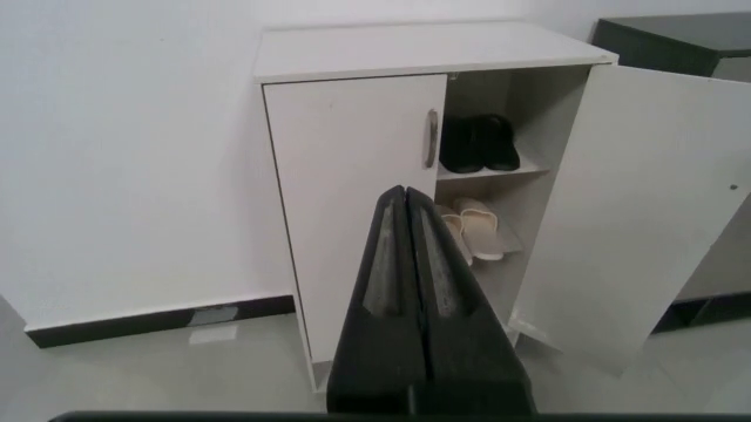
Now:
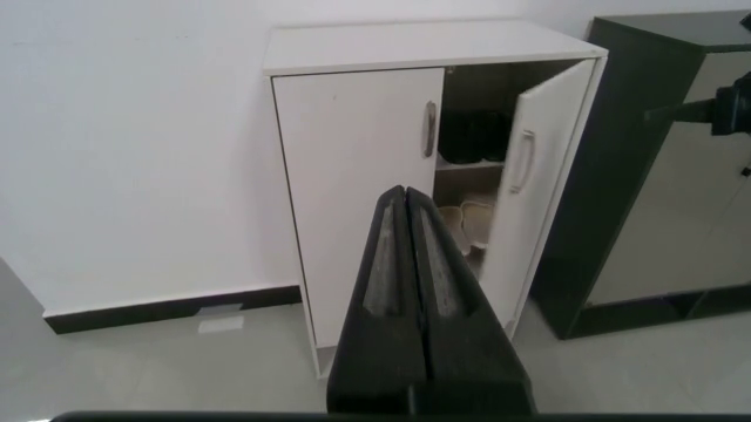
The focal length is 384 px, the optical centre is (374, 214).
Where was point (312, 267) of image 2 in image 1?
[306, 276]
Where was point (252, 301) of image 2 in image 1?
[245, 312]
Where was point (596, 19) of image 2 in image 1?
[601, 21]
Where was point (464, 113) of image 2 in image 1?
[466, 119]
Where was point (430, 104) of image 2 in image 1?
[431, 113]
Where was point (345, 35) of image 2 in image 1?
[341, 38]
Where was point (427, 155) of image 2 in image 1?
[428, 166]
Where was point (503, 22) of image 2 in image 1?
[506, 24]
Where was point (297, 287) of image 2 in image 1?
[290, 297]
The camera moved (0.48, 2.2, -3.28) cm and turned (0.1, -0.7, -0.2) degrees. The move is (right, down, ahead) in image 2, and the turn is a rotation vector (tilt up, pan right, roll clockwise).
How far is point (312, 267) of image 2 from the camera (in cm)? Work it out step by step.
Match in image 1: (306, 276)
Lens distortion: small
Without the rotation = (306, 276) rotated by (-0.1, 0.7, 0.2) degrees = (311, 276)
Disparity in y = 276 − 267 = 9 px, too small to triangulate
Estimated depth ≈ 71.7 cm
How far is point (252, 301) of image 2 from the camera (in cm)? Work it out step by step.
Match in image 1: (245, 312)
Lens distortion: small
Without the rotation = (245, 312) rotated by (-0.1, 0.7, 0.2) degrees = (250, 312)
Disparity in y = 312 − 301 = 11 px
Pixels from centre = 312 − 214 = 98 px
Depth = (focal length × move down − pixels from centre × move ahead) ÷ disparity = (384 × 2.2 − 98 × (-3.28)) ÷ 11 = (844.8 − (-321.44)) ÷ 11 = 1166.24 ÷ 11 = 106.0 cm
